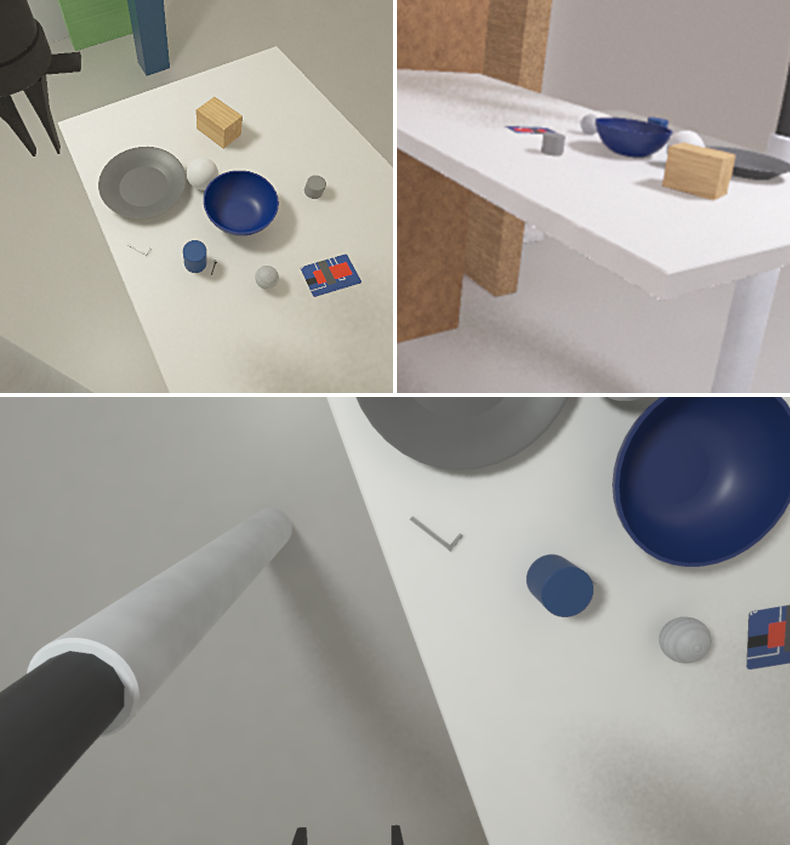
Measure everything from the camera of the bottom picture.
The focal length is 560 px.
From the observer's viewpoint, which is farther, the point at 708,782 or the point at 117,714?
the point at 708,782

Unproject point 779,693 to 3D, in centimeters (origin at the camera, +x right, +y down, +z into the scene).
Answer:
(34.1, 6.4, 49.2)

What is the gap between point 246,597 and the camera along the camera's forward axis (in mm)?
1302

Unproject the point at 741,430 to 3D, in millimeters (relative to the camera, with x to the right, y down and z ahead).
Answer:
(253, -138, 405)

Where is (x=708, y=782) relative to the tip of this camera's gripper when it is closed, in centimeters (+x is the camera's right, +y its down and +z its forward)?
(30.6, 9.1, 36.8)

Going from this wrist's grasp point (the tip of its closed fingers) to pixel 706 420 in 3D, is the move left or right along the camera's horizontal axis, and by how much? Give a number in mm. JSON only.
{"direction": "right", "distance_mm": 242}

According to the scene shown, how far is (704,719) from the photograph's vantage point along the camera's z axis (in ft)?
1.635

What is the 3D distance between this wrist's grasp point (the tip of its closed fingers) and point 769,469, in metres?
0.415

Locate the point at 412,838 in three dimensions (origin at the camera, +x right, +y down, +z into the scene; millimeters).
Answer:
(48, 597, 1530)

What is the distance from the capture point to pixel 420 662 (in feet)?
4.479

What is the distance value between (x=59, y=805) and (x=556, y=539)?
1543 millimetres

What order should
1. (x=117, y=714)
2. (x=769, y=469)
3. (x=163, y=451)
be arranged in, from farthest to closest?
(x=163, y=451)
(x=117, y=714)
(x=769, y=469)

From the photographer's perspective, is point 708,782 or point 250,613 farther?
point 250,613

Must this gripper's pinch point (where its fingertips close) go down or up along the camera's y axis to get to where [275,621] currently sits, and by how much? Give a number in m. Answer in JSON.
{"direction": "up", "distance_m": 0.056}

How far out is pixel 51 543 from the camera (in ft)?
4.103

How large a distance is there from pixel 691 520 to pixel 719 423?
0.071 meters

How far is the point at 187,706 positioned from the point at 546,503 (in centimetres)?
118.7

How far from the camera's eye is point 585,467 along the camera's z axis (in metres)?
0.426

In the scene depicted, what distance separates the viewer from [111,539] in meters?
1.251

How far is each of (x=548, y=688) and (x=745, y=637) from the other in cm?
17.2

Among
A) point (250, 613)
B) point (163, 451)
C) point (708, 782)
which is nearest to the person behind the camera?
point (708, 782)

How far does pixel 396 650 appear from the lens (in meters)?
1.355

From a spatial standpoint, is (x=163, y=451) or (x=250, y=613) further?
(x=250, y=613)

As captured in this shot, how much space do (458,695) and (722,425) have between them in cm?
29.0

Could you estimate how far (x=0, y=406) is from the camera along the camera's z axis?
1.158 meters

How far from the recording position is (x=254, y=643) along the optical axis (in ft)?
4.391

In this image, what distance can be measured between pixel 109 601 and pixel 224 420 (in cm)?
50.3
